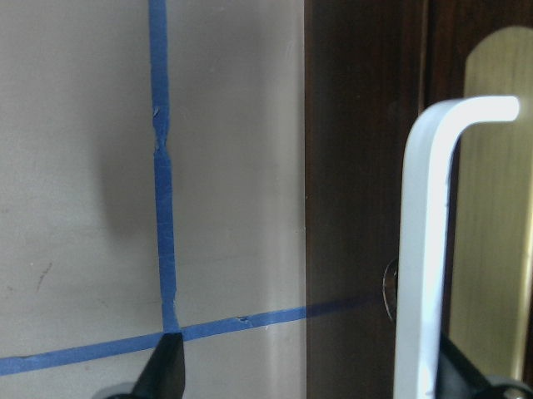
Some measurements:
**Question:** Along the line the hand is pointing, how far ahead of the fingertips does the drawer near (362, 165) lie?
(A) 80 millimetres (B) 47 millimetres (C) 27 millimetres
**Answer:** (B)

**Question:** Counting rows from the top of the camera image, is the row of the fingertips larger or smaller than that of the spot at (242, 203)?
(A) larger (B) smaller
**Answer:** (A)

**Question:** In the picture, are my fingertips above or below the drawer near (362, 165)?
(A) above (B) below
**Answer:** (B)

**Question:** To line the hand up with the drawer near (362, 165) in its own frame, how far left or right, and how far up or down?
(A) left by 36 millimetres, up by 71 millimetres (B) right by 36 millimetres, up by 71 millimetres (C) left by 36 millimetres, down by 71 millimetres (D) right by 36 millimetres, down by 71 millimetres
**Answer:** (B)

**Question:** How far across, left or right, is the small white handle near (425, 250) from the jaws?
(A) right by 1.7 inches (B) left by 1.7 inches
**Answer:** (A)

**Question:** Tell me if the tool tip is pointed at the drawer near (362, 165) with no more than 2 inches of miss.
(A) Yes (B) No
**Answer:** (B)

